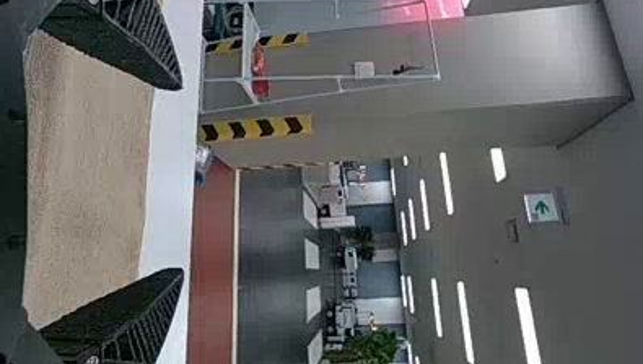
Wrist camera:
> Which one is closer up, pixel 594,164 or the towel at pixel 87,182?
The towel at pixel 87,182
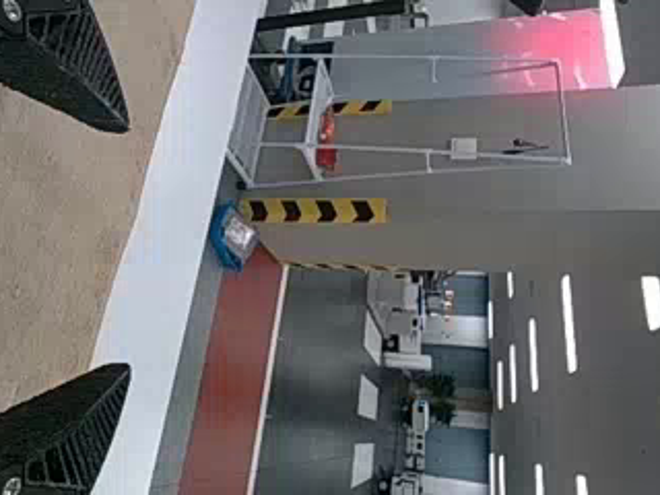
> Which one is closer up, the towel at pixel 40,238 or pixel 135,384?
The towel at pixel 40,238
